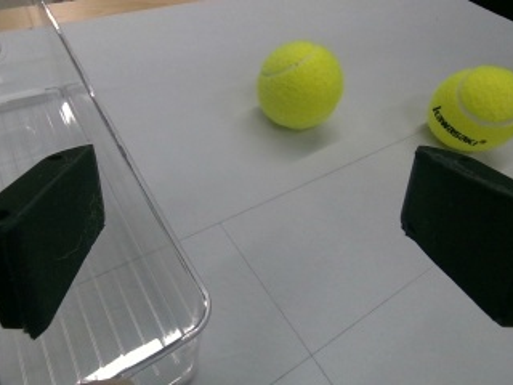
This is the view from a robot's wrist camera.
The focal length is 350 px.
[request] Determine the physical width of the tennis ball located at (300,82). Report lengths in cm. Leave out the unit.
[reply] 6.2
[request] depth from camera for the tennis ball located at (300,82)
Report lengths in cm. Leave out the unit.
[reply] 24.3
